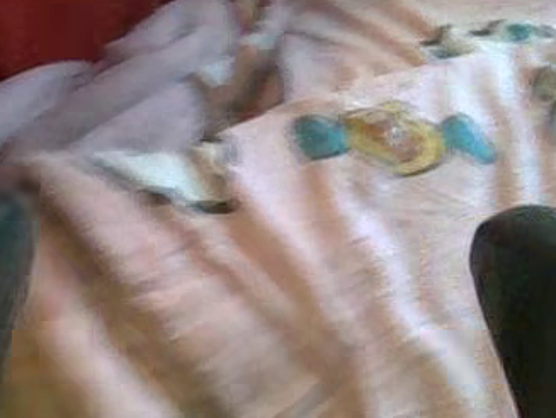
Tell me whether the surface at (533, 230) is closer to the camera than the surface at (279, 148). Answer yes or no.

yes

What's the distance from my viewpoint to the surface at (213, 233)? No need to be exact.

40 cm

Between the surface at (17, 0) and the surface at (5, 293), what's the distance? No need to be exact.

46 cm

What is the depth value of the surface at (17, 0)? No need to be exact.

49 cm

